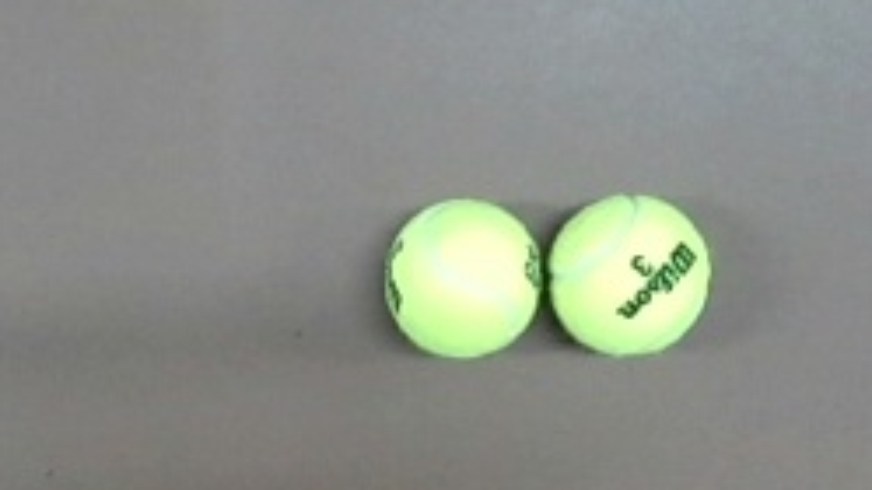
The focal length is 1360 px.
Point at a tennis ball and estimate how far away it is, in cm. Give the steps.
Pixel: (460, 260)
Edges: (464, 201), (464, 358)
Span in pixels = 358 - 201 = 157 px
Physical span: about 6.6 cm
Depth = focal length * physical span / span in pixels = 1360 * 6.6 / 157 = 57.2 cm
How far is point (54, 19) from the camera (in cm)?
60.4
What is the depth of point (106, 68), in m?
0.607
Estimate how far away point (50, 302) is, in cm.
62.7
